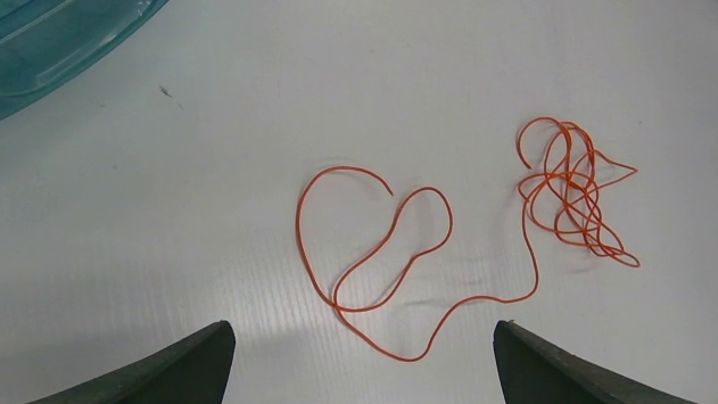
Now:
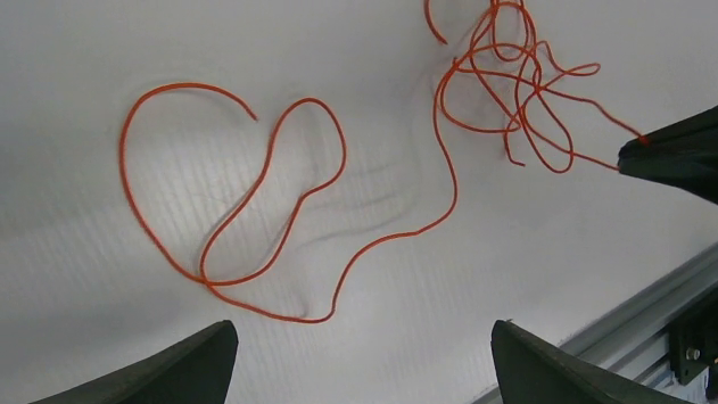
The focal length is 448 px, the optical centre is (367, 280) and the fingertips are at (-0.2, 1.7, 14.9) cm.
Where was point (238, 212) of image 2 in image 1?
[366, 259]
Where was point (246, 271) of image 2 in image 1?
[365, 304]
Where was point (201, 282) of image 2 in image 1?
[333, 306]
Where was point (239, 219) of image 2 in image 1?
[367, 264]
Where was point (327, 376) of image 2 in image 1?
out of view
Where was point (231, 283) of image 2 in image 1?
[353, 311]
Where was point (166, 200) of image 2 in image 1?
[321, 243]
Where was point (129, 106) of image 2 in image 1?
[310, 178]
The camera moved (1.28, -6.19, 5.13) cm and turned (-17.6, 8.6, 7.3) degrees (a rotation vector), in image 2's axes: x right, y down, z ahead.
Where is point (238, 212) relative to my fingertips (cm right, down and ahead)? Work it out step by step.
In image 1: (366, 259)
Lens distortion: small
With the camera's turn undone = (366, 259) rotated by (17.6, -8.6, -7.3) degrees = (283, 118)
Disparity in y = 118 − 212 = -94 px
Pixels from centre = 118 − 280 = -162 px
Depth = (focal length × move down − pixels from centre × move ahead) ÷ disparity = (448 × (-6.19) − (-162) × 5.13) ÷ (-94) = (-2773.12 − (-831.06)) ÷ (-94) = -1942.06 ÷ (-94) = 20.7 cm
Right of the camera = (x − centre x) × depth ÷ focal length = (238 − 367) × 20.7 ÷ 448 = -6.0 cm
Down from the camera = (y − centre y) × depth ÷ focal length = (212 − 280) × 20.7 ÷ 448 = -3.1 cm
Offset = (right, down, depth) − fingertips = (-6.0, -3.1, 20.7) − (-0.2, 1.7, 14.9) = (-5.8, -4.8, 5.8) cm
Would the fingertips close on that exact spot? no
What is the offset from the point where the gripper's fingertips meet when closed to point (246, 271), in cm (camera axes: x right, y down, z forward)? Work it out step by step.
In image 1: (365, 304)
Lens distortion: small
With the camera's turn undone = (365, 304) rotated by (17.6, -8.6, -7.3) degrees = (290, 168)
Disparity in y = 168 − 271 = -103 px
Pixels from centre = 168 − 280 = -112 px
Depth = (focal length × move down − pixels from centre × move ahead) ÷ disparity = (448 × (-6.19) − (-112) × 5.13) ÷ (-103) = (-2773.12 − (-574.56)) ÷ (-103) = -2198.56 ÷ (-103) = 21.3 cm
Right of the camera = (x − centre x) × depth ÷ focal length = (246 − 367) × 21.3 ÷ 448 = -5.8 cm
Down from the camera = (y − centre y) × depth ÷ focal length = (271 − 280) × 21.3 ÷ 448 = -0.4 cm
Offset = (right, down, depth) − fingertips = (-5.8, -0.4, 21.3) − (-0.2, 1.7, 14.9) = (-5.6, -2.1, 6.4) cm
Would the fingertips close on that exact spot? no
